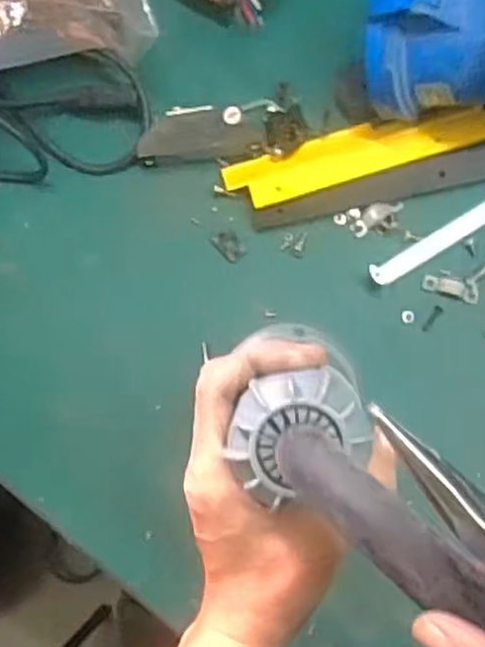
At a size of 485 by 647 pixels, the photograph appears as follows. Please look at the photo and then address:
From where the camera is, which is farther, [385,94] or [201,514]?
[385,94]

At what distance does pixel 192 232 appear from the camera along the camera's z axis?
1.790 feet

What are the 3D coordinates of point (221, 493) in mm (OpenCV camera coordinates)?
(-10, 76, 304)

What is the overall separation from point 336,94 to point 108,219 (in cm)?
19.5

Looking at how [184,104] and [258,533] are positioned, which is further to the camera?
[184,104]

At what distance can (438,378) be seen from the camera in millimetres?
527

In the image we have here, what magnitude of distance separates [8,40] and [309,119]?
220 mm

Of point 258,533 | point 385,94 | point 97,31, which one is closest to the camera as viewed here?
point 258,533

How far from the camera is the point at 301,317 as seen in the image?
539 mm

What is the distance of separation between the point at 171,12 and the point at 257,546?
425mm

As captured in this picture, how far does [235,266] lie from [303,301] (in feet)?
0.189

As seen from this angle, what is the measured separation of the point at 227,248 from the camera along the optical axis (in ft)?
1.787

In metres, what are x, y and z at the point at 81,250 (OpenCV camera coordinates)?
(-0.123, -0.052, 0.552)

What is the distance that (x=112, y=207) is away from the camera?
553mm

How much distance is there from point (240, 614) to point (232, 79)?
410 mm

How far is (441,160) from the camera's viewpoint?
539mm

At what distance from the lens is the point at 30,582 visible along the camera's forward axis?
1214mm

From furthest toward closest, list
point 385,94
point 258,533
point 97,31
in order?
point 97,31 > point 385,94 > point 258,533

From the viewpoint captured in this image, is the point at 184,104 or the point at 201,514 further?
the point at 184,104

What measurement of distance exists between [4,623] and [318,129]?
106.2 cm

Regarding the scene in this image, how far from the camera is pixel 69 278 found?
1.804 ft

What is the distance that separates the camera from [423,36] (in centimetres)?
46.7

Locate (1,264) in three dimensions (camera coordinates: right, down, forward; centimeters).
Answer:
(-18.6, -4.2, 55.4)
